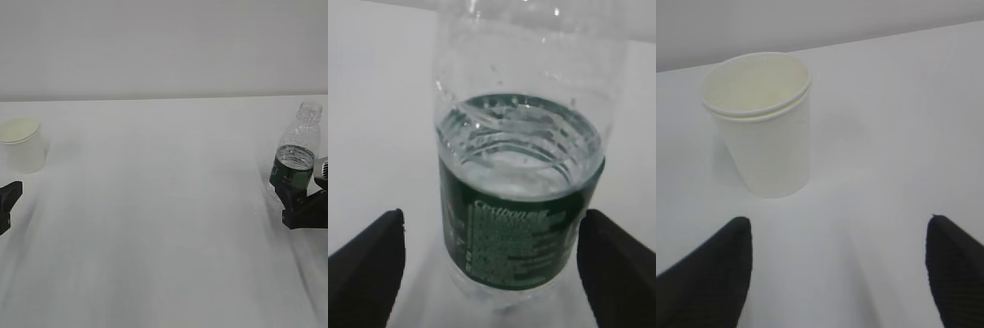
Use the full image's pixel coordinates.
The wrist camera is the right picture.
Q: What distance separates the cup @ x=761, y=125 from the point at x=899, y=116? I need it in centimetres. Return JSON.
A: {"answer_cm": 16.0}
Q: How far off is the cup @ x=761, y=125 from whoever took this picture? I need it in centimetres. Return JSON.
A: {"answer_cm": 19.9}
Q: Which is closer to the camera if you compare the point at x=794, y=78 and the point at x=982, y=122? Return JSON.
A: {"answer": "point at x=794, y=78"}
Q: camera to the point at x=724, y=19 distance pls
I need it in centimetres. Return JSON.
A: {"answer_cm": 40.8}
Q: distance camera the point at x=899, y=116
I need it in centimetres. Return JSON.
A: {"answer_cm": 31.4}
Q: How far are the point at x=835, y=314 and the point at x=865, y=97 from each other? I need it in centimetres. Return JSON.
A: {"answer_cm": 21.8}
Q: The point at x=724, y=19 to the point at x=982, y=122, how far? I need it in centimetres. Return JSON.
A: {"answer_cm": 31.5}
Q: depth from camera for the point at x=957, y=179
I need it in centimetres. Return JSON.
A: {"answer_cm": 25.1}
